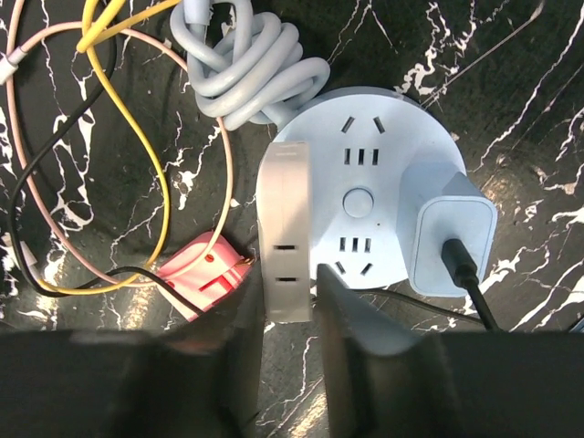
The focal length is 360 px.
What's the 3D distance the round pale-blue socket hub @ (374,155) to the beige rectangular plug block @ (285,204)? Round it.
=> Around 0.07 metres.
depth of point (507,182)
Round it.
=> Close to 0.19 metres.
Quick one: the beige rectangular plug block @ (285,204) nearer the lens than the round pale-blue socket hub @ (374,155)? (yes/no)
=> Yes.
